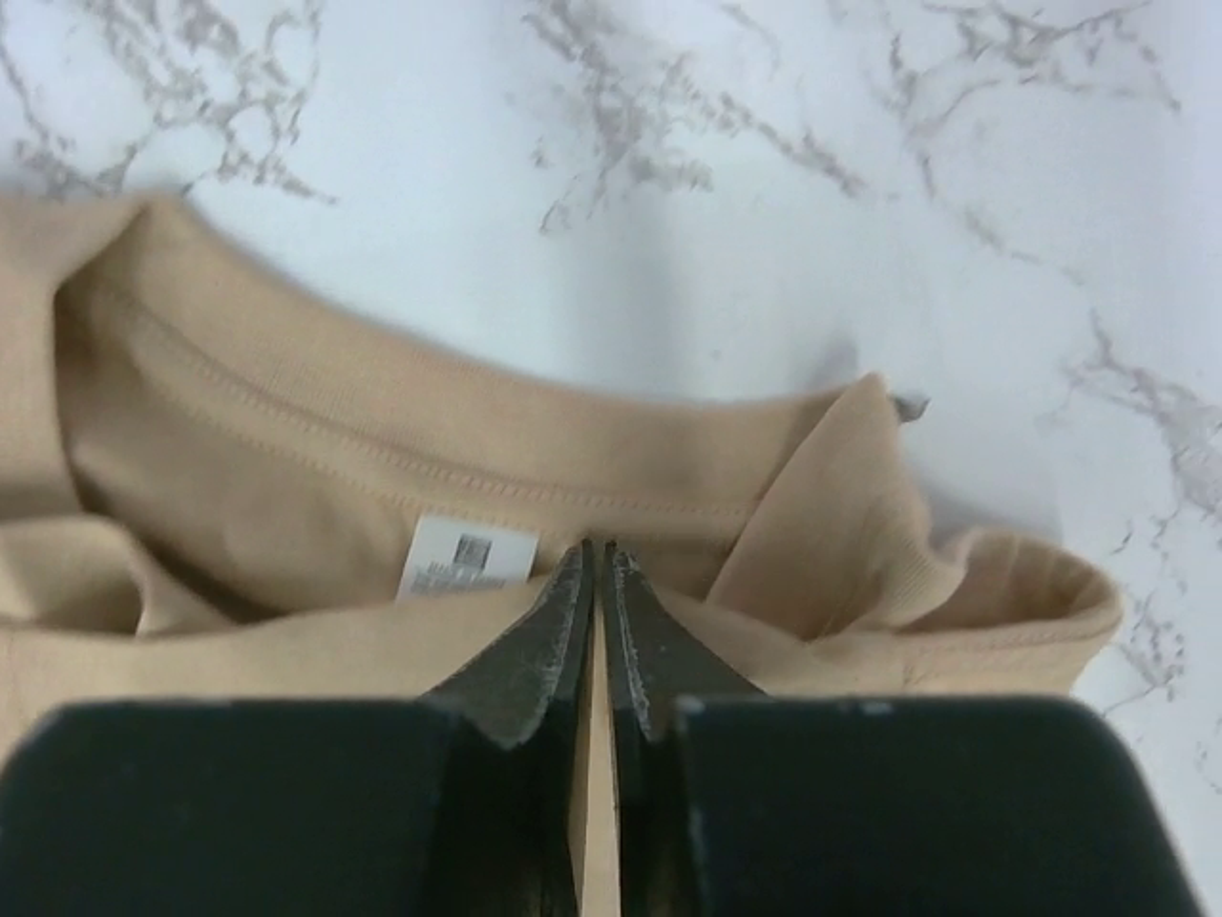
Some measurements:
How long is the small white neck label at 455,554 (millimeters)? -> 25 millimeters
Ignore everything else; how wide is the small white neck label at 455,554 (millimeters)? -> 14 millimeters
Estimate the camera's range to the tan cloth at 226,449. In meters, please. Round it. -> 0.15 meters
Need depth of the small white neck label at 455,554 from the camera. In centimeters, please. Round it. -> 15 centimeters
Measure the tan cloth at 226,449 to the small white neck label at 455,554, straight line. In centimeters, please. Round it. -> 5 centimeters
